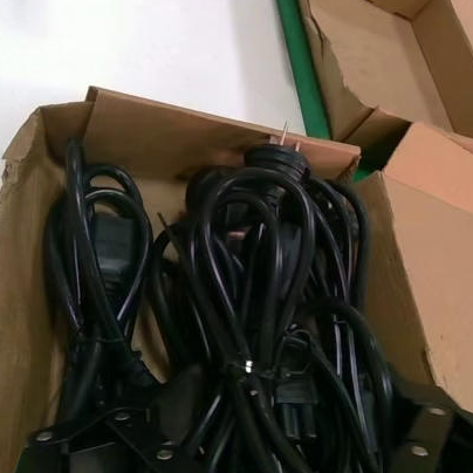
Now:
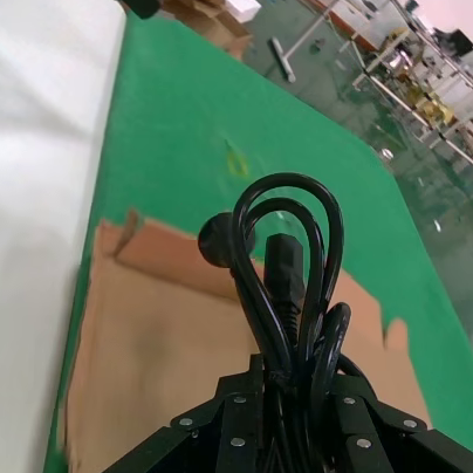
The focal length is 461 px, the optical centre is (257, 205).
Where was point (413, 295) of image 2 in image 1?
out of view
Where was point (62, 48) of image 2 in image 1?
out of view
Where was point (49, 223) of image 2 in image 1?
out of view
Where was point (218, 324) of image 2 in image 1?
[375, 19]
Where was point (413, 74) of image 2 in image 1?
out of view
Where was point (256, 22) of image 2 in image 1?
out of view
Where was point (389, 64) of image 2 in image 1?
out of view
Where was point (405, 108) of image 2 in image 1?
out of view
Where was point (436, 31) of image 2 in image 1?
out of view
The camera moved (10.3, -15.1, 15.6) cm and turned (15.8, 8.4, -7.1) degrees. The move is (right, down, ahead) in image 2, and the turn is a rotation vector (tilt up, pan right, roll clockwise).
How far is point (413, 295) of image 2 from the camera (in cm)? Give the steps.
Same point in image 1: out of view, so can't triangulate
Depth ≈ 68.1 cm
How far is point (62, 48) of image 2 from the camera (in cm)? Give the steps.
Same point in image 1: out of view, so can't triangulate
Depth ≈ 51.2 cm
